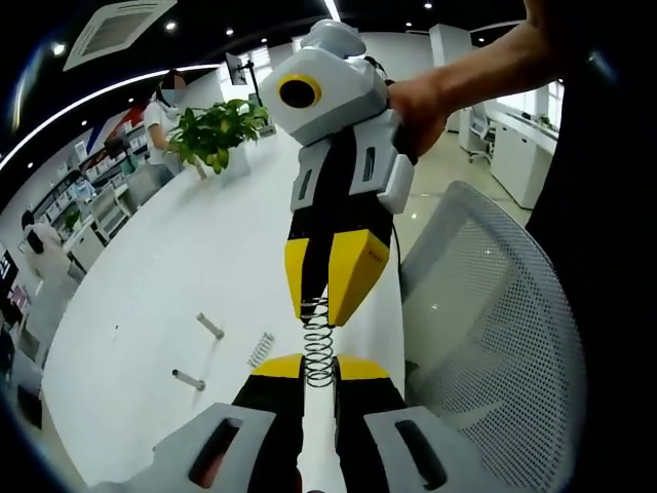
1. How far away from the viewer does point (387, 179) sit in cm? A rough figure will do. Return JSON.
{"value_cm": 10}
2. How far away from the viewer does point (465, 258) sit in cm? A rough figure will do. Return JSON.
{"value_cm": 22}
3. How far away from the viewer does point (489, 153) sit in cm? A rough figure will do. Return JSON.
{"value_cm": 218}
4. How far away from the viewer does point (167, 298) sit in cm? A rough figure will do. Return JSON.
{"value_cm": 35}
